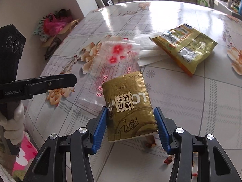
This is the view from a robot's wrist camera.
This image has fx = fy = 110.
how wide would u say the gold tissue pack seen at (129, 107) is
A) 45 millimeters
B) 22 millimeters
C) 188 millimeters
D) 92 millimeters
A) 45 millimeters

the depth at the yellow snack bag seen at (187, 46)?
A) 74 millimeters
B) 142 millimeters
B) 142 millimeters

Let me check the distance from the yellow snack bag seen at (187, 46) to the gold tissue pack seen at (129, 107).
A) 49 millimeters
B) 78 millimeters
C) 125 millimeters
C) 125 millimeters

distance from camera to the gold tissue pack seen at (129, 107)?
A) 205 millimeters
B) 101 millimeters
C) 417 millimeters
B) 101 millimeters

